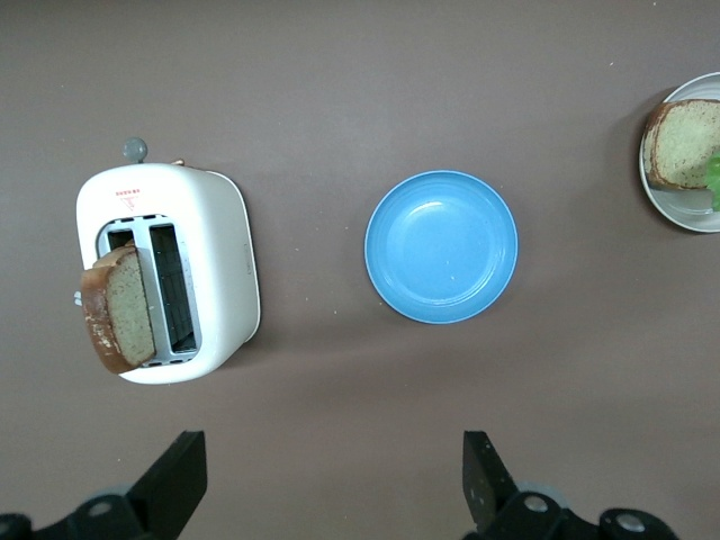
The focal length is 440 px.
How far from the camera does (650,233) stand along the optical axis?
0.587 metres

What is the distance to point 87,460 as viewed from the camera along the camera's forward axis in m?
0.626

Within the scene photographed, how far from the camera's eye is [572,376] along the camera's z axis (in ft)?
2.011

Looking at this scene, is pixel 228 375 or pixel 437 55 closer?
pixel 437 55

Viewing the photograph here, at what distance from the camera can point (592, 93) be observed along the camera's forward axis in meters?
0.562

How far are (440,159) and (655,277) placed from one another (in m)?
0.339

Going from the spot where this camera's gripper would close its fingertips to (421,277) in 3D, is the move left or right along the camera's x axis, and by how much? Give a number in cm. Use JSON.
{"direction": "right", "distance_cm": 8.8}

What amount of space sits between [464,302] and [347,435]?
25.3 centimetres

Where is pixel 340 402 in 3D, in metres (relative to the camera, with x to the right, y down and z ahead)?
(-0.033, 0.180, 0.616)

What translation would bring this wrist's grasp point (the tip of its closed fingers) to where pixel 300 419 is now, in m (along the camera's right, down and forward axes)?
(-0.079, 0.143, 0.455)

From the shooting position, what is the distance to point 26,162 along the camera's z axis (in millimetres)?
568

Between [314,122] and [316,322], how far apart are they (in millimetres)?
266

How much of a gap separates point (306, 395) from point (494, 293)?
0.295 metres

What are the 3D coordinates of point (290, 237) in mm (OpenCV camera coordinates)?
(-98, -49, 584)

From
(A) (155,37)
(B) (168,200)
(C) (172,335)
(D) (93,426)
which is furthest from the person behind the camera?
(D) (93,426)

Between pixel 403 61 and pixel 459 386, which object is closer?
pixel 403 61

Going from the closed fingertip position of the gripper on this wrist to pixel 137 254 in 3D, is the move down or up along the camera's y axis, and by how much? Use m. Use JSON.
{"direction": "up", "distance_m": 0.082}

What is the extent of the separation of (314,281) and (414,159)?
210 millimetres

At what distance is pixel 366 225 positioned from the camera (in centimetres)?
58.3

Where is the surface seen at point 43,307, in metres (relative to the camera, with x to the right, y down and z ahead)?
(-0.442, 0.045, 0.595)

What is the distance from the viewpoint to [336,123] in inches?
22.23

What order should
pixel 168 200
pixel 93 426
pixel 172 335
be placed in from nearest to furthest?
pixel 168 200
pixel 172 335
pixel 93 426

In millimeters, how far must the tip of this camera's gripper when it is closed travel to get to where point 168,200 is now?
337

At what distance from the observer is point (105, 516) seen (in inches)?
3.94

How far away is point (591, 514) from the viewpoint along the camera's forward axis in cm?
64.2

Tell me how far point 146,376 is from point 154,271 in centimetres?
10.7

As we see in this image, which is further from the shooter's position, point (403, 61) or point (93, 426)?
point (93, 426)
